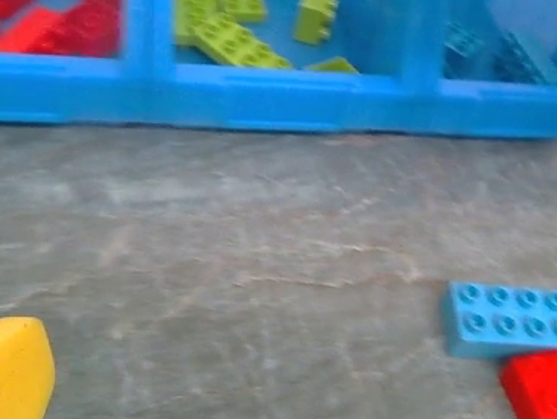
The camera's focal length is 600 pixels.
Query: When the red brick near (548, 392) is moved to the blue brick near (512, 317), is the motion up or down in the image?
Result: up
Query: Which lateral direction should the end effector move to get clear of the red brick near (548, 392)?
Result: left
Query: Is the blue brick near (512, 317) located right of the jaws in this frame? Return a boolean.
Result: true
Query: Say the robot moves its gripper 10 inches forward in the direction it's pointing. Would the fingertips end up short of where they'd be level with the red brick near (548, 392)? Return a boolean.
Result: false
